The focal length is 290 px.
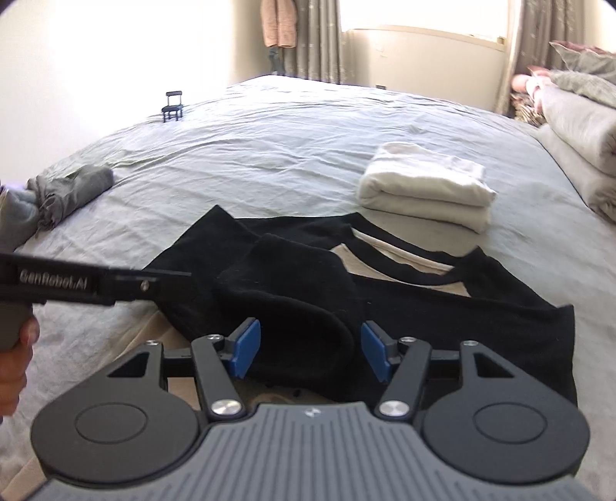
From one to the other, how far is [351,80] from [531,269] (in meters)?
2.40

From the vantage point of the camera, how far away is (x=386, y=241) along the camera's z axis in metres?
0.30

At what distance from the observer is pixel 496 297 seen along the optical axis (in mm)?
235

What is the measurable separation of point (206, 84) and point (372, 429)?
2.36 metres

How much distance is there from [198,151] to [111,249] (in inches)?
12.88

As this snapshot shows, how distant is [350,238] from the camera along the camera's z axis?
11.63 inches

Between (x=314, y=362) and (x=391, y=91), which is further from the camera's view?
(x=391, y=91)

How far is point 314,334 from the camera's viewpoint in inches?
6.68

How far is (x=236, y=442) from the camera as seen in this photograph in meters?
0.05

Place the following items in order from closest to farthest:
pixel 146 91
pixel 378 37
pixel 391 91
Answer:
pixel 391 91, pixel 146 91, pixel 378 37

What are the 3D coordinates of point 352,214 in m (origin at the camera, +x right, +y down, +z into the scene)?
(0.048, -0.047, 0.320)

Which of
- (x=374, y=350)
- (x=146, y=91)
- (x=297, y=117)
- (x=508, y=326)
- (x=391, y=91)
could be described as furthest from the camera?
(x=146, y=91)

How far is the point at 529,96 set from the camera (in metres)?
1.18

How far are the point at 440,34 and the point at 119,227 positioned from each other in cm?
244.0

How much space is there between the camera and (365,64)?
2.01 metres

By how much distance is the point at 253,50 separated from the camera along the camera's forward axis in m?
2.01

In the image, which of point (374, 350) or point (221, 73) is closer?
point (374, 350)

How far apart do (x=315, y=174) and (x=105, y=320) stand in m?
0.36

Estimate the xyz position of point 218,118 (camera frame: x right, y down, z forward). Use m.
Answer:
(-0.294, -0.441, 0.807)

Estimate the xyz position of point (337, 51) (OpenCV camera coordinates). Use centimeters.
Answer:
(22.4, -168.9, 192.1)

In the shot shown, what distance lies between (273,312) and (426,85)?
7.946 ft

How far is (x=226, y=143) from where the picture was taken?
585 mm

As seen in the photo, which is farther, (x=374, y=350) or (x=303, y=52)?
(x=303, y=52)
